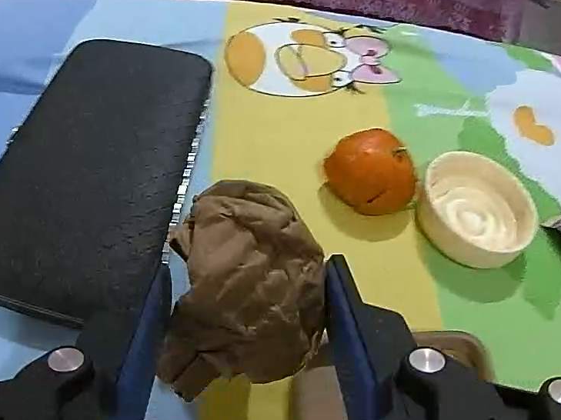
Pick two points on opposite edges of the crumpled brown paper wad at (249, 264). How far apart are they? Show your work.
Actual size ≈ 4.8 cm
Opposite edges: (238, 378), (257, 183)
Size in the image = √((257 − 238)² + (378 − 183)²) = 196 px
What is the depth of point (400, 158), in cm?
20.4
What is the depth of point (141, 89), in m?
0.225
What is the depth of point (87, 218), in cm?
17.2
